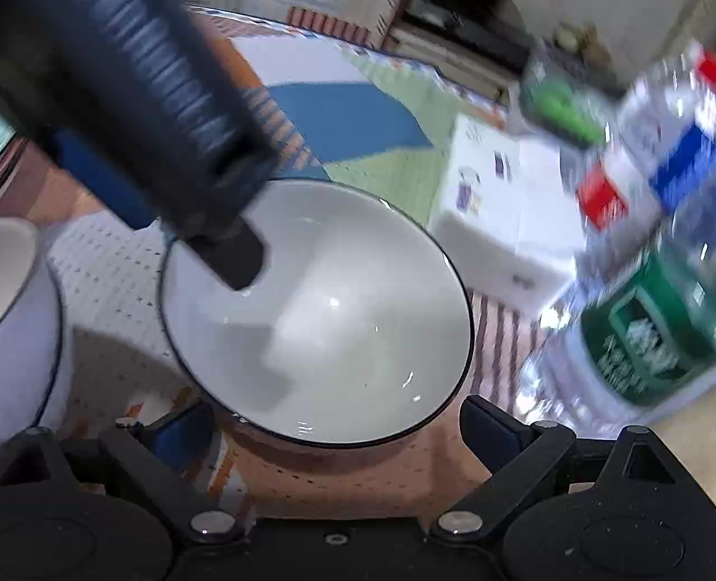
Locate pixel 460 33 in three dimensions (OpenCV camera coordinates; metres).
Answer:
(0.303, -0.744, 1.027)

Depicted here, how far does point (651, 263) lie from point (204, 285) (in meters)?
0.181

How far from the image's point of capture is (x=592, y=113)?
30.7 cm

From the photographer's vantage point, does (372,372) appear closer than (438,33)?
Yes

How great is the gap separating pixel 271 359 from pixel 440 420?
8.9cm

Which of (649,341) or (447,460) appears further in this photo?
(447,460)

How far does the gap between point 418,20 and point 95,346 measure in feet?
3.982

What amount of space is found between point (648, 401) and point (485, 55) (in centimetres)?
119.3

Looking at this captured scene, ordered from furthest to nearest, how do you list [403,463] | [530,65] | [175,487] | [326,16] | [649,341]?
[326,16], [530,65], [403,463], [649,341], [175,487]

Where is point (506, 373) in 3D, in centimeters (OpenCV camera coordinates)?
(8.7, 4.7, 23.0)

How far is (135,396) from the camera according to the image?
161 millimetres

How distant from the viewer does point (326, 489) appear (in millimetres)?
162

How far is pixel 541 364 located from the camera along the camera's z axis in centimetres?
20.8

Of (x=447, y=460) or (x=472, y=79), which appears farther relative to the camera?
(x=472, y=79)

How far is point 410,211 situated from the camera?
0.287 metres

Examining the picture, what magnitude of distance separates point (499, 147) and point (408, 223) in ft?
0.483

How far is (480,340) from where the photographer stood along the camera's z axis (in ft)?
0.783

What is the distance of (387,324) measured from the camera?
0.593 feet

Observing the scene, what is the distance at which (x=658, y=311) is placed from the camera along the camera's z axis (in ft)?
0.448

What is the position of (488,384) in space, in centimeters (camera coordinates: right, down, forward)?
(7.3, 5.1, 22.2)

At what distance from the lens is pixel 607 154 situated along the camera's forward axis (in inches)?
9.39

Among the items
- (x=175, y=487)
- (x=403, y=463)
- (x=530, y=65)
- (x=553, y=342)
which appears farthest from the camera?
(x=530, y=65)

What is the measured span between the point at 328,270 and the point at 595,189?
0.191m
